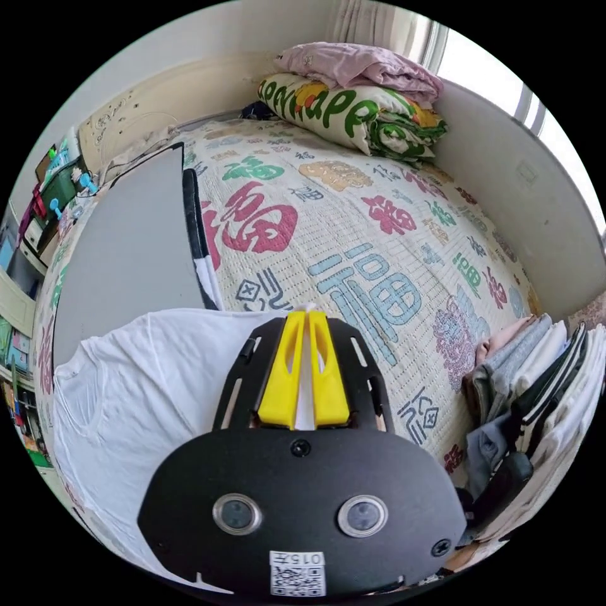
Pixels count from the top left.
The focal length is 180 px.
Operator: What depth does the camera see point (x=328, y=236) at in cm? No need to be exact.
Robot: approx. 34cm
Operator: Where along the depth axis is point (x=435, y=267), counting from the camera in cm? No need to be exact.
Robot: approx. 35cm
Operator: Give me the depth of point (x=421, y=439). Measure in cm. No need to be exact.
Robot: approx. 20cm
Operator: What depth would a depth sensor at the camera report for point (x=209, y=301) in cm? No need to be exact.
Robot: approx. 25cm
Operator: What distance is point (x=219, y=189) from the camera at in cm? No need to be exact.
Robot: approx. 39cm
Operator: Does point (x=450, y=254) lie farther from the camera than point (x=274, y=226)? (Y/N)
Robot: Y
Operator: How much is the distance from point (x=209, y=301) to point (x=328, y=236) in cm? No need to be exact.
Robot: approx. 25cm
